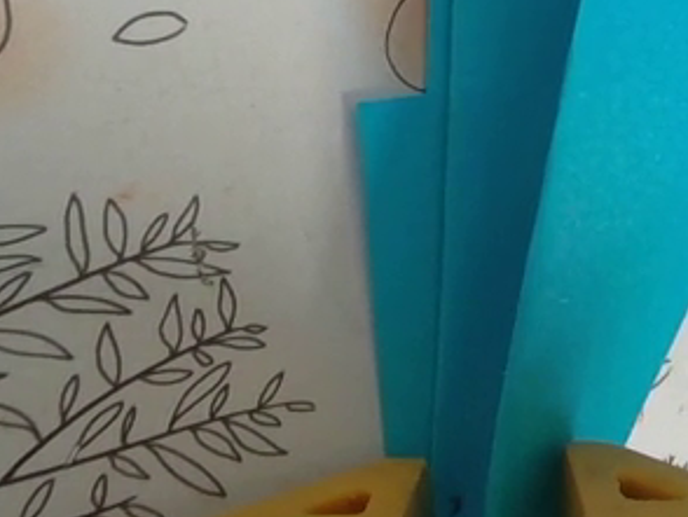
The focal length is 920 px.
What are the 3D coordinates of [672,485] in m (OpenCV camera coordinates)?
(0.029, 0.020, 0.080)

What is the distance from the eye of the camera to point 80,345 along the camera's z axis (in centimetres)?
8.1

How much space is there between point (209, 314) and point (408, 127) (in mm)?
25

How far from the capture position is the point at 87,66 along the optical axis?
3.05 inches

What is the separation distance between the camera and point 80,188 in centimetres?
7.9

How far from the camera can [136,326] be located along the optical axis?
8.3cm

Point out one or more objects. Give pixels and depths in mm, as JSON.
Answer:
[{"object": "paper plane", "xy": [553, 57], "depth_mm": 83}]

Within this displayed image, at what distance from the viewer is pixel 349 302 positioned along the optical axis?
0.300 ft

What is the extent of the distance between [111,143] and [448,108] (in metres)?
0.031

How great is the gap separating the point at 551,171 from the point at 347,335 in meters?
0.025

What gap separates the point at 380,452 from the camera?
9.6cm

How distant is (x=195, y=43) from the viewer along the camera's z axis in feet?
0.265

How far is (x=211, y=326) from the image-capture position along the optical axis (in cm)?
8.6

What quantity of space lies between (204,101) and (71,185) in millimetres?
13

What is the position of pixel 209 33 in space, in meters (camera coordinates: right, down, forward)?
(-0.012, -0.020, 0.081)
